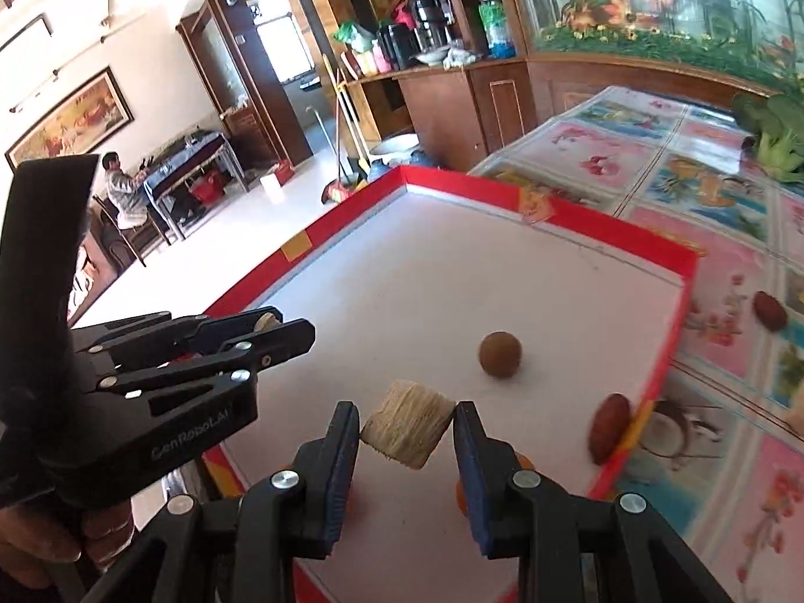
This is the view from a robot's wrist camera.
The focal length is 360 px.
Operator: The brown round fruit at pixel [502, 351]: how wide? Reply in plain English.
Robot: Edge to edge, the brown round fruit at pixel [502, 351] spans 2 centimetres.
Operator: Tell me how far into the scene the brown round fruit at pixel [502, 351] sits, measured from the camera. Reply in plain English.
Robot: From the viewpoint of this photo, the brown round fruit at pixel [502, 351] is 16 centimetres away.
